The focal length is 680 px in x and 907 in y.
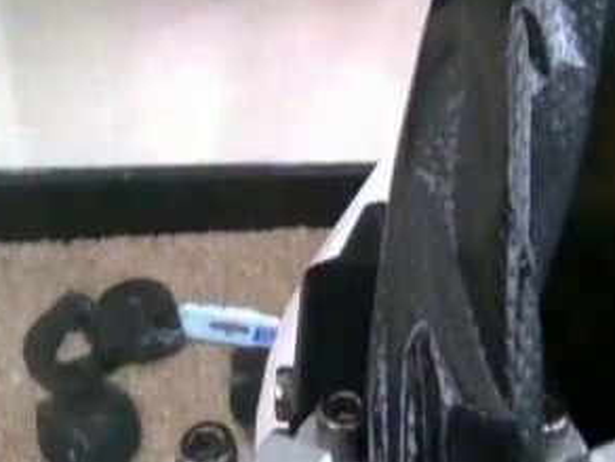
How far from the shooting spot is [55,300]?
0.51 metres

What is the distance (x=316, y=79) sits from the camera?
53.0cm

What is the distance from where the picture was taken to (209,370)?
1.679 feet

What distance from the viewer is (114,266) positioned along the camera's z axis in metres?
0.54

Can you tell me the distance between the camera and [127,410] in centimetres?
47.8

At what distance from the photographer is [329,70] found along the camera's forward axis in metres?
0.53

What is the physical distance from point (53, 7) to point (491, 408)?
425 mm

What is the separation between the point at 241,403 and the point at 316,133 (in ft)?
0.58

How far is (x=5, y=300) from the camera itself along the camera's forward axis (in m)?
0.50

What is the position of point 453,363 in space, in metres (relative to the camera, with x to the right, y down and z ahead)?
(0.018, 0.012, 0.084)

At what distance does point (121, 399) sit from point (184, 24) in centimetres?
20.0

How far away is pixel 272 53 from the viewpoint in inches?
19.95

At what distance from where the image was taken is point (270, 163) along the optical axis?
0.57 metres

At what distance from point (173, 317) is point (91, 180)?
99 mm

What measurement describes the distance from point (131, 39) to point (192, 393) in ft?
0.63

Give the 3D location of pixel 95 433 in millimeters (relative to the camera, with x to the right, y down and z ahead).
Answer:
(-141, 102, 462)

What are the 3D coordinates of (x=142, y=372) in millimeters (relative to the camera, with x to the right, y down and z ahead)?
(-119, 76, 497)

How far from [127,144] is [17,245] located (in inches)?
4.05
